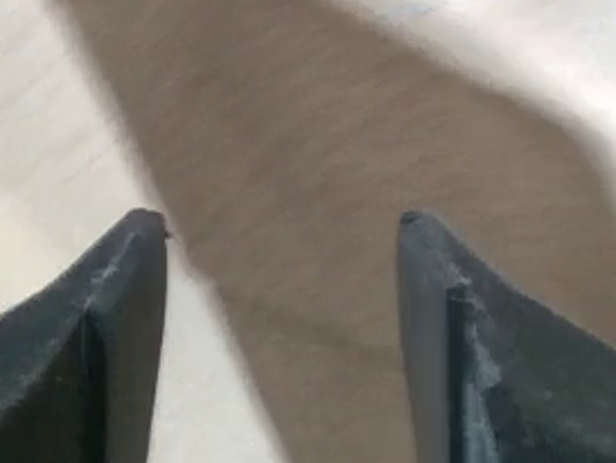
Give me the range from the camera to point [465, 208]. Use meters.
approx. 0.250m
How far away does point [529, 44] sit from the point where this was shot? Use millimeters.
approx. 269mm
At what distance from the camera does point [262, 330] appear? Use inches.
approx. 11.4in
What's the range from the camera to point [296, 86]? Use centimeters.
approx. 26.9cm
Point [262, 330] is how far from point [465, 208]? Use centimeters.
approx. 7.5cm
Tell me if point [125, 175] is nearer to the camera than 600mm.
yes
